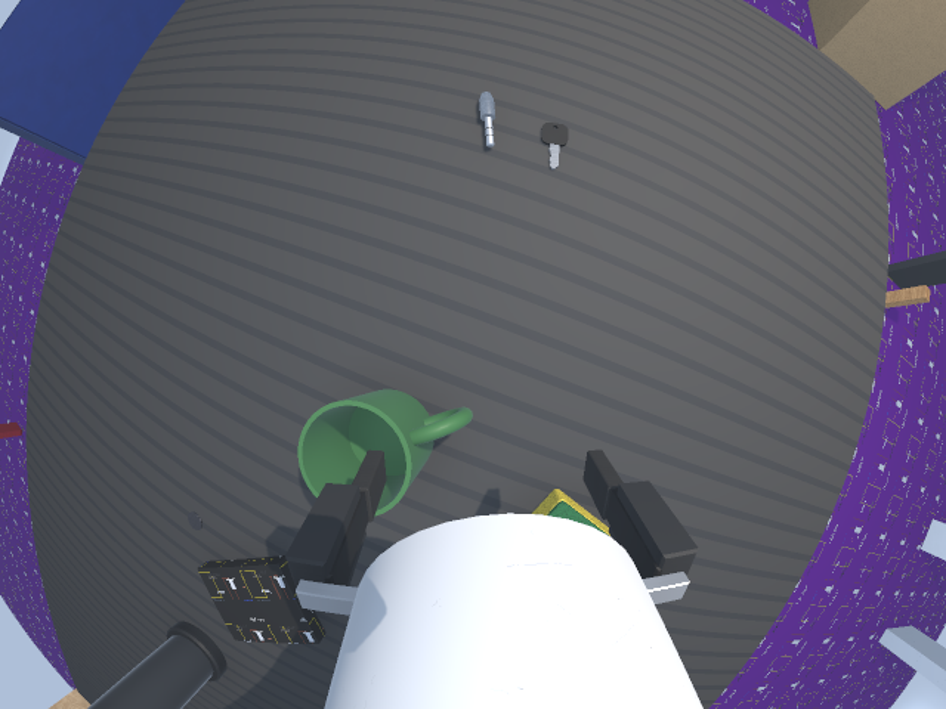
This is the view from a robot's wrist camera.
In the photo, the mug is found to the left of the gripper.
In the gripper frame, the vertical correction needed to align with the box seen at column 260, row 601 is 0.21 meters down.
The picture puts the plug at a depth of 0.29 meters.
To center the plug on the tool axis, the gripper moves 0.01 meters right and 0.22 meters up.
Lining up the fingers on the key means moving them 0.07 meters right and 0.20 meters up.
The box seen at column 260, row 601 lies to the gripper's left.
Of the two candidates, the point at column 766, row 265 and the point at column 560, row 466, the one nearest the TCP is the point at column 560, row 466.
